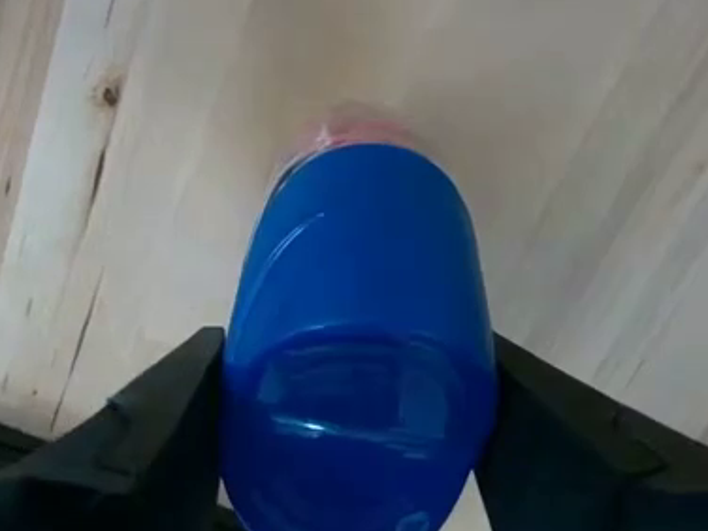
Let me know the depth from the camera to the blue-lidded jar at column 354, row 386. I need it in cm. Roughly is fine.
Measured from the camera, the blue-lidded jar at column 354, row 386 is 8 centimetres away.
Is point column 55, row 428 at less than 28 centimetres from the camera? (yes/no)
yes
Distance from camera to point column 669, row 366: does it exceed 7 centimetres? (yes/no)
yes
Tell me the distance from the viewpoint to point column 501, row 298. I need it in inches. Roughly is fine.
Measured from the camera, point column 501, row 298 is 7 inches away.
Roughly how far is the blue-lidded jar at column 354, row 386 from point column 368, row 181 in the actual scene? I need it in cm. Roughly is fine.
The segment joining the blue-lidded jar at column 354, row 386 and point column 368, row 181 has a length of 4 centimetres.
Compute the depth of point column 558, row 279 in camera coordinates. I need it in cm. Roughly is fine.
Point column 558, row 279 sits 17 centimetres from the camera.
